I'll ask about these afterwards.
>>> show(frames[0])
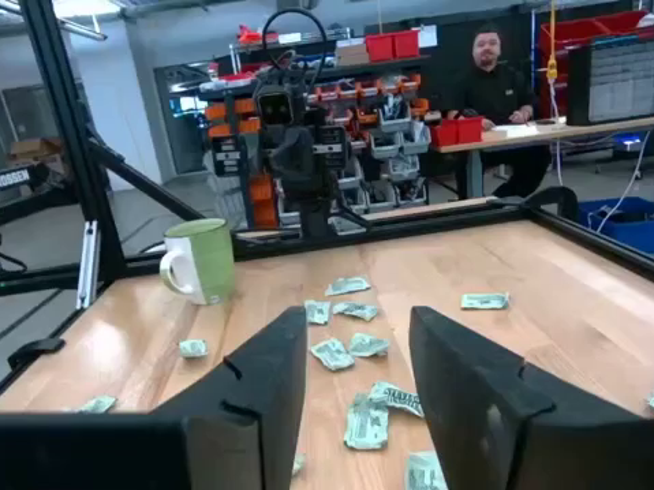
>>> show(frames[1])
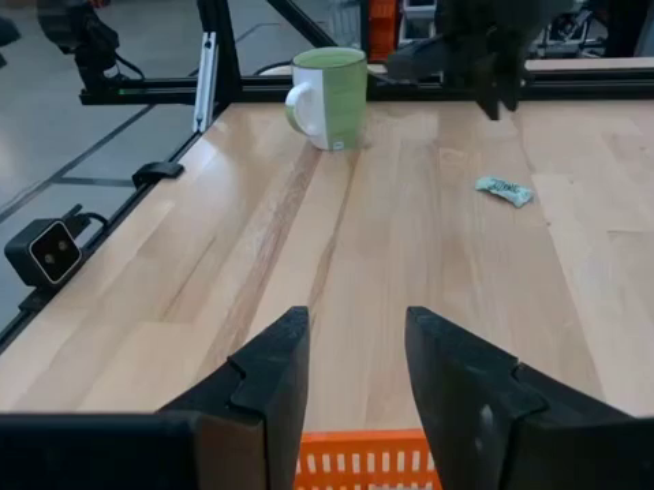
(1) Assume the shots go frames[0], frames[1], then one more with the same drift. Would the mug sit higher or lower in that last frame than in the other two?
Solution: Higher.
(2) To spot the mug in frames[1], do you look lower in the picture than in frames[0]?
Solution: No.
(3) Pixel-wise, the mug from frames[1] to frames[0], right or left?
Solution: Left.
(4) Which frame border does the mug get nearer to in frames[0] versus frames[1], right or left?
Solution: Left.
